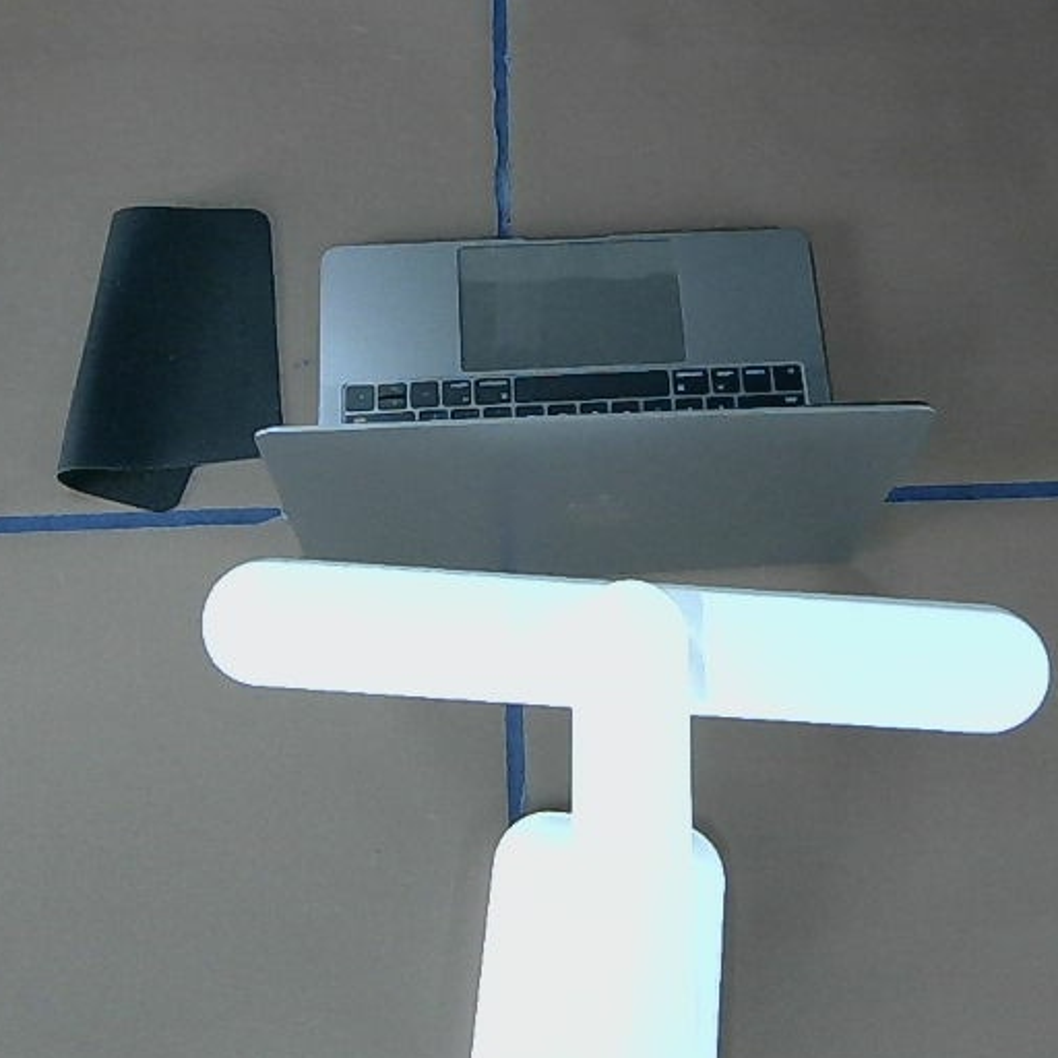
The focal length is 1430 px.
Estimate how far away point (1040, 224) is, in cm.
92.8
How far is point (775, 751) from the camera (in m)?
0.783
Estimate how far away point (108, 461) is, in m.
0.824
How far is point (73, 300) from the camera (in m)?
0.875
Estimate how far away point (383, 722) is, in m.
0.782
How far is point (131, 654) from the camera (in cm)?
79.0
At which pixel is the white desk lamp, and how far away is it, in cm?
(604, 928), 42.2 cm
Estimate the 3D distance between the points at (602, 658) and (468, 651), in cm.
4.4
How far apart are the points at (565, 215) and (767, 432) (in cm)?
30.9
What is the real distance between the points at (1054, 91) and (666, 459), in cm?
47.1
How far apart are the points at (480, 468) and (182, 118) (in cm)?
40.3
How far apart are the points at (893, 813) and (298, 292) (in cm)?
46.3
